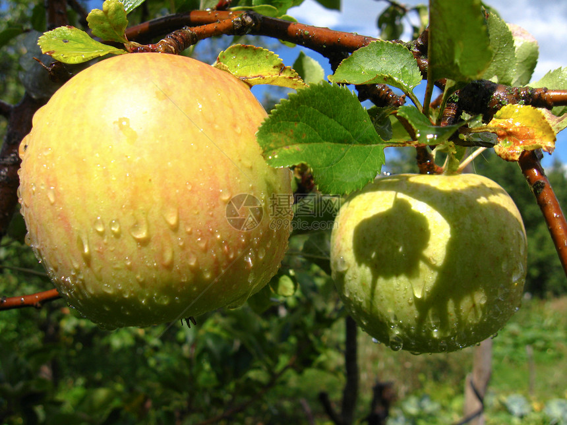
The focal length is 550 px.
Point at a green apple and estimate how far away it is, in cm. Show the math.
Location: (153, 192)
Edge pixels: (86, 69), (217, 306)
Span in the image = sqrt((217 - 86)^2 + (306 - 69)^2) = 271 px
True span ≈ 8.0 cm
Distance from the camera = focal length * true span / span in the image = 550 * 8.0 / 271 = 16.2 cm
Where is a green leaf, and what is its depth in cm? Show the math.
Location: (324, 137)
Edge pixels: (271, 112), (382, 165)
Span in the image = sqrt((382 - 271)^2 + (165 - 112)^2) = 123 px
True span ≈ 3.7 cm
Distance from the camera = focal length * true span / span in the image = 550 * 3.7 / 123 = 16.5 cm
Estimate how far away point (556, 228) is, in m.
0.170
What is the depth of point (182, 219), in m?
0.159
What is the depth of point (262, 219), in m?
0.172
